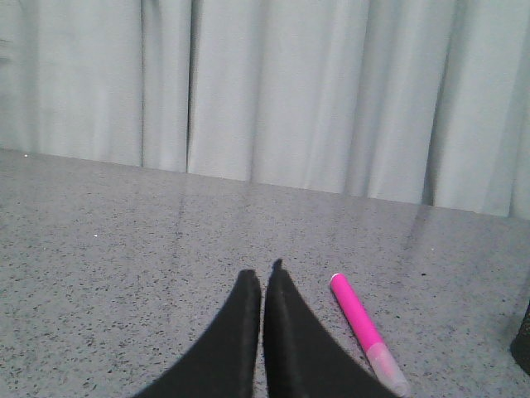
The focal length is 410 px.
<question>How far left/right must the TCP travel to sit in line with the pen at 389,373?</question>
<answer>right by 0.080 m</answer>
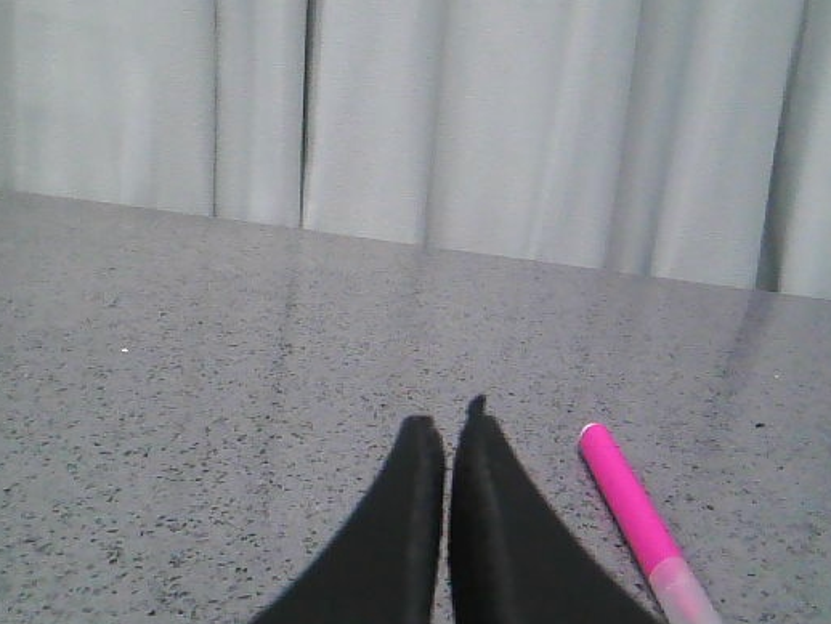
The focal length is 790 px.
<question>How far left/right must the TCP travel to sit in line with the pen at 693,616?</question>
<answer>right by 0.080 m</answer>
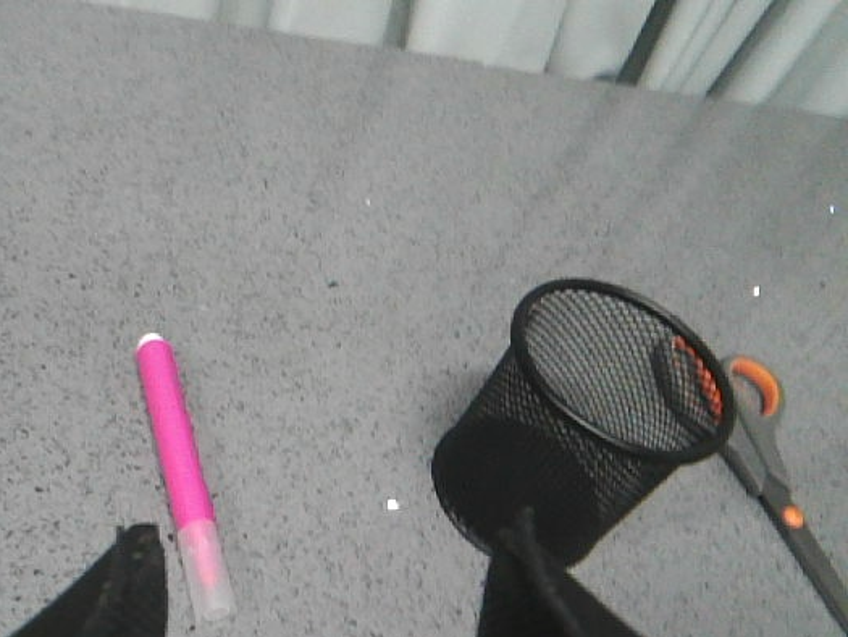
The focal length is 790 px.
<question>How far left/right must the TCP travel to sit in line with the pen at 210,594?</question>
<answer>left by 0.042 m</answer>
